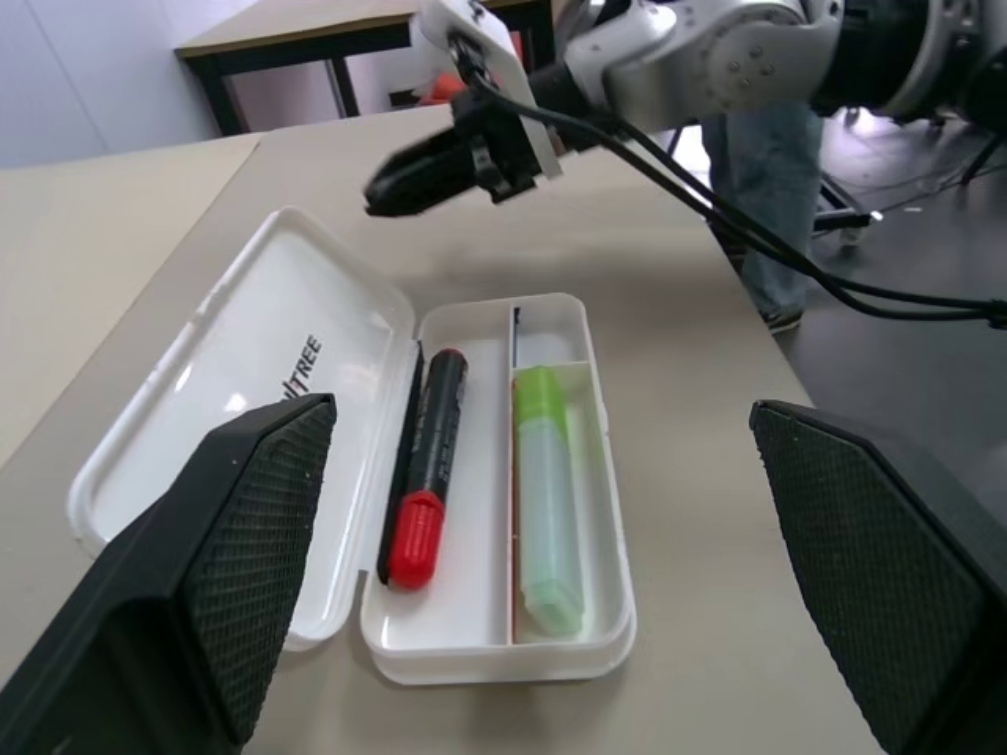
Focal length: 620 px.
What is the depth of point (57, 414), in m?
0.35
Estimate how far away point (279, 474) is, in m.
0.08
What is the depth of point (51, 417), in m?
0.34
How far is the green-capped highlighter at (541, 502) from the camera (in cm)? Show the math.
Real size ≈ 2.1 cm
Endpoints: (517, 503), (574, 501)
Apparent size = √((574 - 517)² + (503 - 501)²) = 57 px
Depth = focal length · real size / apparent size = 620 · 2.1 / 57 = 22.8 cm
